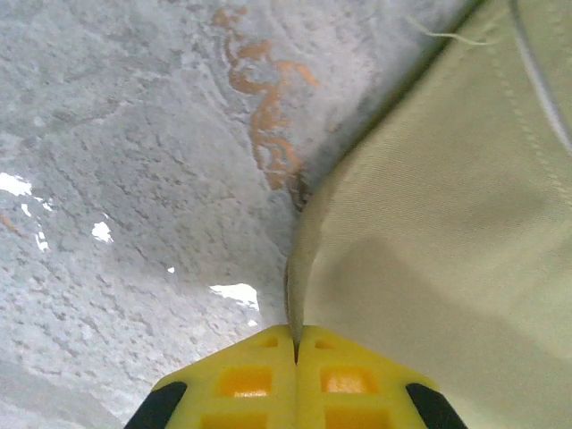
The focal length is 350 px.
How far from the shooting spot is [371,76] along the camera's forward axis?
88 millimetres

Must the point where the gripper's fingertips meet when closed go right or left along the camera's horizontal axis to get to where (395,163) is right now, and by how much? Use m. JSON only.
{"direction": "right", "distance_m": 0.029}

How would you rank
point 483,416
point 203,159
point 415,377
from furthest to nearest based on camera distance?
point 483,416 → point 203,159 → point 415,377

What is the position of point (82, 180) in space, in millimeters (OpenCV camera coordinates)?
(-49, -8, 82)

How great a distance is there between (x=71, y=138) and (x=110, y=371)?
2.77 inches

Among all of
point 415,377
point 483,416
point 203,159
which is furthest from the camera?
point 483,416

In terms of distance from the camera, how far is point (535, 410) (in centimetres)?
17.0

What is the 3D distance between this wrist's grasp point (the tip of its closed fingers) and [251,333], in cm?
2.4

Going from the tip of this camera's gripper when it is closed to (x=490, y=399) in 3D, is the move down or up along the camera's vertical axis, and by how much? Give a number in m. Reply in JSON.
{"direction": "down", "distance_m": 0.048}

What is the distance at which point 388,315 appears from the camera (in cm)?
12.2

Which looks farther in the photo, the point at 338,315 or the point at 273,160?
the point at 338,315

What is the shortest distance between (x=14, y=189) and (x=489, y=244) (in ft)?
0.452

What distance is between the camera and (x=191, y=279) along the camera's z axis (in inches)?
3.90

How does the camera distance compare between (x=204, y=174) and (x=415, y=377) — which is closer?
(x=415, y=377)

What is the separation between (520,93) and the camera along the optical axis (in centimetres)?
10.0

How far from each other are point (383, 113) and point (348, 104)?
0.42 inches

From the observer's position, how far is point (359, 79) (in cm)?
8.8

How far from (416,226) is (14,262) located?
0.111 meters

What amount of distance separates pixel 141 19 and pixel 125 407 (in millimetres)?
112

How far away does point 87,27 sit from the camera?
2.76 inches

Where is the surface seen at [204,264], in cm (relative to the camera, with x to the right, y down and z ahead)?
(-2.4, 1.4, 9.8)

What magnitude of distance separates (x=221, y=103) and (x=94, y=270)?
55mm

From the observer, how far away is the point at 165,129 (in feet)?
0.268

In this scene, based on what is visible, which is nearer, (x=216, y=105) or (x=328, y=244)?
(x=216, y=105)

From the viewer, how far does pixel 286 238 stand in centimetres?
10.1

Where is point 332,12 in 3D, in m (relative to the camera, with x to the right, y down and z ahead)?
(0.010, -0.047, 0.080)

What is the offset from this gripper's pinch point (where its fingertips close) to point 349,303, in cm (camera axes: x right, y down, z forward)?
(1.8, -0.6, 2.3)
